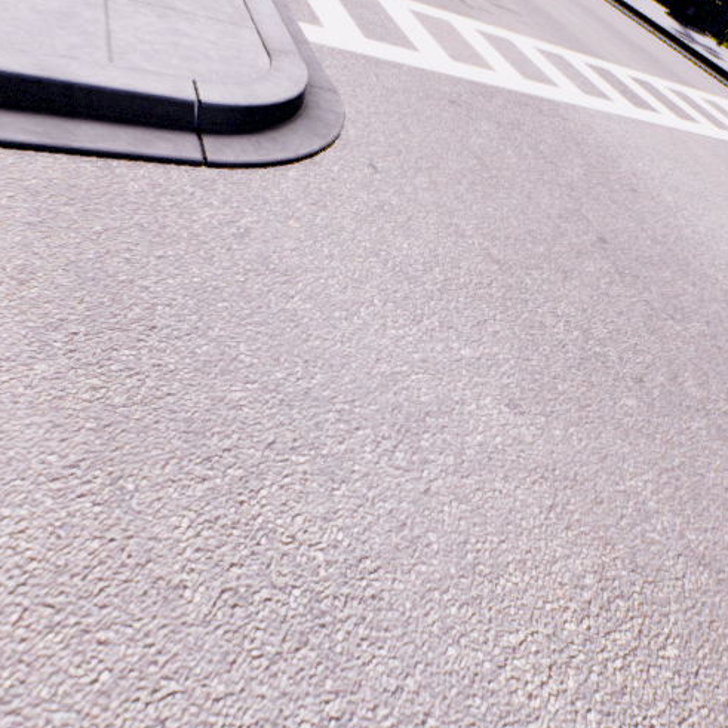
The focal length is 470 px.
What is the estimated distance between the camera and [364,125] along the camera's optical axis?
15.1 feet

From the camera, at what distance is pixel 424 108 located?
5307 millimetres

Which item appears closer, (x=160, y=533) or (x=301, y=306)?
(x=160, y=533)

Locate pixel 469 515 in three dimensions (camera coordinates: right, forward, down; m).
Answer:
(0.54, 2.38, 0.75)

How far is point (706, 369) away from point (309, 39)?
18.1ft

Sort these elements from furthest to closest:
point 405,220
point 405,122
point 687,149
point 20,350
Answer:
point 687,149, point 405,122, point 405,220, point 20,350

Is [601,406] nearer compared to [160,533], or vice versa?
[160,533]

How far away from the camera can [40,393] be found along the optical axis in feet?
7.12

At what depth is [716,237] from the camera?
566cm

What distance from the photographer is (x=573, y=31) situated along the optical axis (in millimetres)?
11017

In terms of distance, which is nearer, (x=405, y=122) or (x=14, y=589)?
(x=14, y=589)

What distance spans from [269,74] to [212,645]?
162 inches

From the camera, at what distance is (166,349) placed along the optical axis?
97.3 inches

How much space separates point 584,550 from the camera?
7.99 ft

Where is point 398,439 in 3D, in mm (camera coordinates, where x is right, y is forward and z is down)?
(190, 2529, 395)

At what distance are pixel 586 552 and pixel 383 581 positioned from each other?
1133mm

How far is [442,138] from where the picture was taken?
4.97 m

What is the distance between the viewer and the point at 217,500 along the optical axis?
6.89 ft

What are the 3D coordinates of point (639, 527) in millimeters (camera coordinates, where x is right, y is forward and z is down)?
(1575, 2622, 923)

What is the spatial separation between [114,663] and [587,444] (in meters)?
2.58

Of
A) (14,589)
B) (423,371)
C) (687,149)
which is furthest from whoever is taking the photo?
(687,149)

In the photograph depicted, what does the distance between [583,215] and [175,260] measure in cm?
412

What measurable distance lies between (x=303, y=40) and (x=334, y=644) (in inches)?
229
